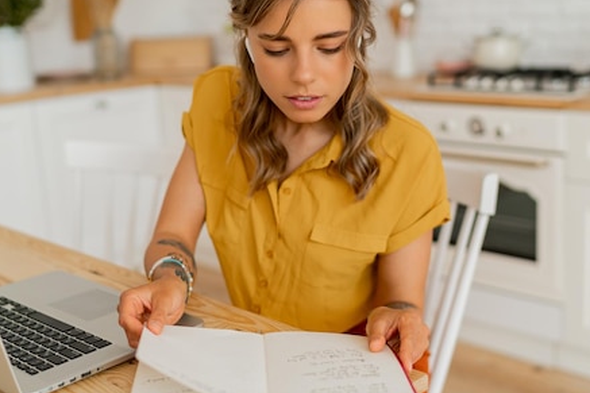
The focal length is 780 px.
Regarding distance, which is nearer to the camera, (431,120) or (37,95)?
(431,120)

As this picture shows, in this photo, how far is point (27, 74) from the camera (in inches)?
144

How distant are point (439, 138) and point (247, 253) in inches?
59.6

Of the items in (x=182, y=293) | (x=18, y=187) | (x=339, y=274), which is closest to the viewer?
(x=182, y=293)

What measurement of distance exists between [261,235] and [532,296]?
159cm

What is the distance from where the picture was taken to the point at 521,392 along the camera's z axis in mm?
2583

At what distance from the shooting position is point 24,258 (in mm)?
1477

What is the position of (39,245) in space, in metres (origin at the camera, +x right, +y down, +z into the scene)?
(-0.50, 0.09, 1.55)

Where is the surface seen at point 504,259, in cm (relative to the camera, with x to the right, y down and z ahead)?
(75, 23, 275)

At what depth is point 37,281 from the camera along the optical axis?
135 centimetres

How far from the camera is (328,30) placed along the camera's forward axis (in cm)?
119

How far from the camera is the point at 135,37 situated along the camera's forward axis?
4.46 meters

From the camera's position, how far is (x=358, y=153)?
1338 mm

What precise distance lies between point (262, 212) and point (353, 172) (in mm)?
196

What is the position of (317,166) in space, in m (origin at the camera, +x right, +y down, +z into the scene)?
(0.04, -0.05, 1.38)

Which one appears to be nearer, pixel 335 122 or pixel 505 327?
pixel 335 122

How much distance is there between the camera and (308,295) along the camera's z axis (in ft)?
4.62

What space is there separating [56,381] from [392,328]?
426 millimetres

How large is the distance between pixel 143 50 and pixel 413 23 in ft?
4.91

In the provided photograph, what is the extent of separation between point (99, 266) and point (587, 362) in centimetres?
189

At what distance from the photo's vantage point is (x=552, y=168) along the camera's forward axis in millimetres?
2546

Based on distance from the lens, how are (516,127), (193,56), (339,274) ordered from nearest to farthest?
(339,274)
(516,127)
(193,56)
